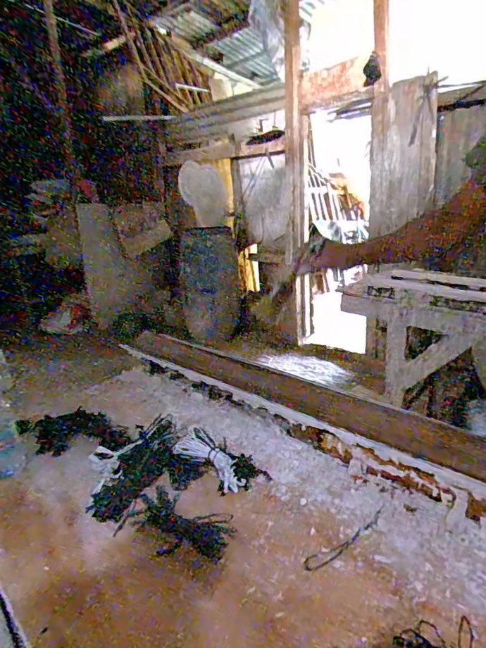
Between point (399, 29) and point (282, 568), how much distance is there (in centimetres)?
256.9

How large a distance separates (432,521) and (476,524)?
0.052 m

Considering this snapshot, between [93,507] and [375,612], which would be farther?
[93,507]

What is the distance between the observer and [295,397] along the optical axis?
70.5 cm

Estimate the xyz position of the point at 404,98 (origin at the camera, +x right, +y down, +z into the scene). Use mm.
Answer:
(815, -1138, 1970)

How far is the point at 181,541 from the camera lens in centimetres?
53.4

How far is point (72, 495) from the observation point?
0.589 metres

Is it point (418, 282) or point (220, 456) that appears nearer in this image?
point (220, 456)

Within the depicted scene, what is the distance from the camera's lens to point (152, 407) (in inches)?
33.79

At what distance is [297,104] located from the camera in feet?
8.306

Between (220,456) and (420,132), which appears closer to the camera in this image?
(220,456)

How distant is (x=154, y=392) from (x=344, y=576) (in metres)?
0.548

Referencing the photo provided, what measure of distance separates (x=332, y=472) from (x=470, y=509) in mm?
187

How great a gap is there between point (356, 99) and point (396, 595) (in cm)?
264.4

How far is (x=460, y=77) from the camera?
1.909m

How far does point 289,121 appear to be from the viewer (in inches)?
104.19

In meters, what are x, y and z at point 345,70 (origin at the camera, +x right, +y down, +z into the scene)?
(0.598, -1.478, 2.280)

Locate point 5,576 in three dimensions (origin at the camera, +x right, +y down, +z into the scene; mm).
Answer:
(-366, 388, 601)

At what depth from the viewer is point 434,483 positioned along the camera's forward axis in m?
0.542

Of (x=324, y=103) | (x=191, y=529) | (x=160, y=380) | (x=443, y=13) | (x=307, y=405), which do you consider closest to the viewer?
(x=191, y=529)

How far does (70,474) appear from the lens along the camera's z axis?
60.9 centimetres

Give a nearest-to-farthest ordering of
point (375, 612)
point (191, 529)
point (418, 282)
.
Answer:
point (375, 612), point (191, 529), point (418, 282)

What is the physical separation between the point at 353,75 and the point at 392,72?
22.2 cm
